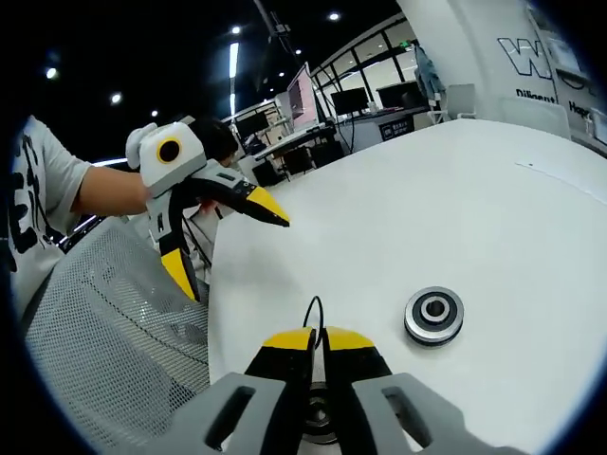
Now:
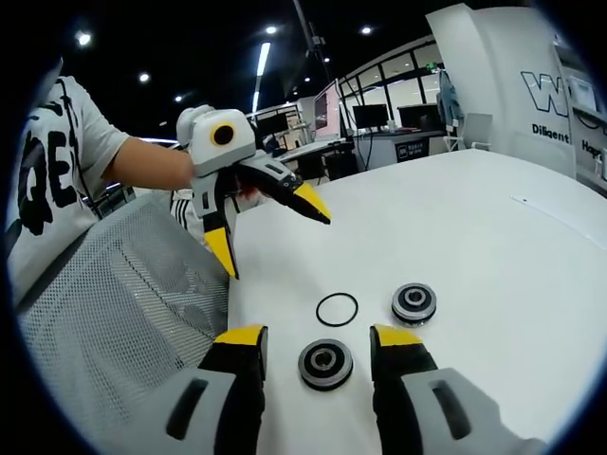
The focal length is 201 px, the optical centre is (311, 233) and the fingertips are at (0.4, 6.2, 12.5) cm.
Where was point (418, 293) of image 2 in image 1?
[439, 303]
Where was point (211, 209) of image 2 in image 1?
[166, 230]
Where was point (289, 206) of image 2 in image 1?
[246, 213]
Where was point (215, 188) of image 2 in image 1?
[169, 207]
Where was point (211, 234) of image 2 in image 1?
[167, 257]
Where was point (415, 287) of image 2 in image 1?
[434, 294]
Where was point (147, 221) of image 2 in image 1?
[114, 247]
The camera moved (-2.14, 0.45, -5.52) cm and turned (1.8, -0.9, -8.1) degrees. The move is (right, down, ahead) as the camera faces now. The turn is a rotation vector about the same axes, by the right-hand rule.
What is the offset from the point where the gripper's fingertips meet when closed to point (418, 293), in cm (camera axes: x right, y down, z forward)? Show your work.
In image 1: (439, 303)
Lens distortion: too large to triangulate
Estimated depth ≈ 15.7 cm
Right of the camera ≈ 9.6 cm
Down from the camera ≈ 5.4 cm
Offset = (right, down, depth) - fingertips = (9.6, 5.4, 15.7) - (0.4, 6.2, 12.5) = (9.2, -0.8, 3.2) cm
Between the fingers? no
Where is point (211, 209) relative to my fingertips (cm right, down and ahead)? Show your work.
In image 1: (166, 230)
Lens distortion: too large to triangulate
Estimated depth ≈ 17.8 cm
Right of the camera ≈ -9.7 cm
Down from the camera ≈ -2.4 cm
Offset = (right, down, depth) - fingertips = (-9.7, -2.4, 17.8) - (0.4, 6.2, 12.5) = (-10.1, -8.6, 5.3) cm
Between the fingers? no
